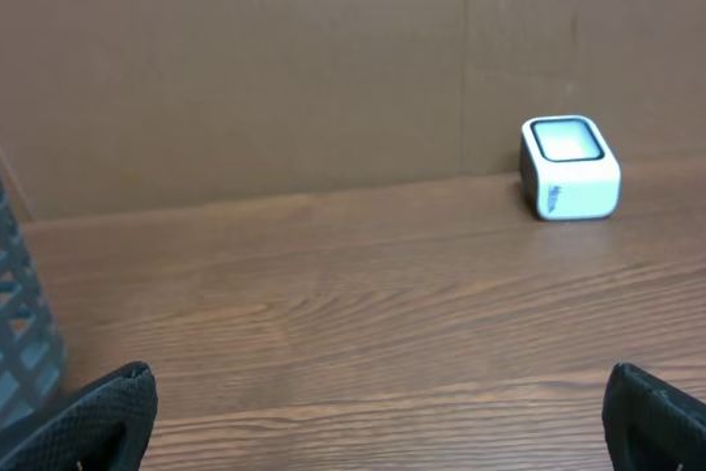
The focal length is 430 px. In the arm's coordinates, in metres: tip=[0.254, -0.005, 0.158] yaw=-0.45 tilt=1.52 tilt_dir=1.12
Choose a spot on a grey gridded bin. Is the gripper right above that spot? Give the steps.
Grey gridded bin: pixel (9, 352)
Spot straight below the gripper: below the picture
Offset right in the picture ≈ -0.215 m
Offset up in the picture ≈ 0.112 m
Picture right, in the arm's axes = (cos(yaw), sin(yaw)) = (cos(-0.45), sin(-0.45)) = (0.900, -0.435)
Picture up, in the arm's axes = (-sin(yaw), cos(yaw)) = (0.435, 0.900)
Move = offset right * picture right + offset up * picture up = -0.215 * (0.900, -0.435) + 0.112 * (0.435, 0.900) = (-0.145, 0.194) m
New position = tip + move = (0.254, -0.005) + (-0.145, 0.194) = (0.109, 0.189) m
Length of the move = sqrt((-0.145)^2 + 0.194^2) = 0.242 m
Lined up (within 0.02 m)? 0.242 >= 0.02, so no
